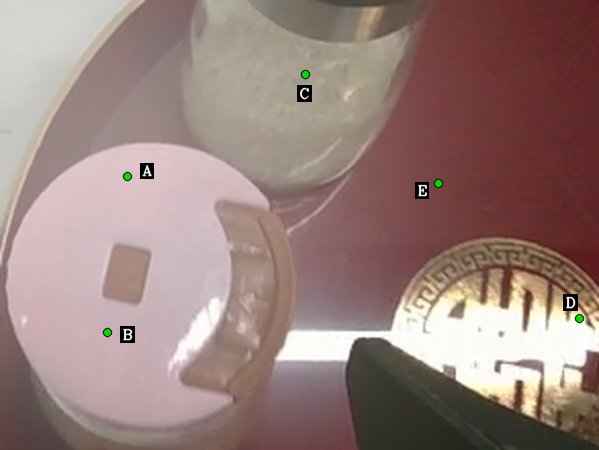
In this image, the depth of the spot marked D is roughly twenty-six centimetres.
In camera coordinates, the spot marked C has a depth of nineteen centimetres.
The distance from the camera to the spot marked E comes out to twenty-six centimetres.
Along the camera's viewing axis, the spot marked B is twelve centimetres out.
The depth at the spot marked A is thirteen centimetres.
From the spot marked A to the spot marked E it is fifteen centimetres.
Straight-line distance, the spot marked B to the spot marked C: nine centimetres.
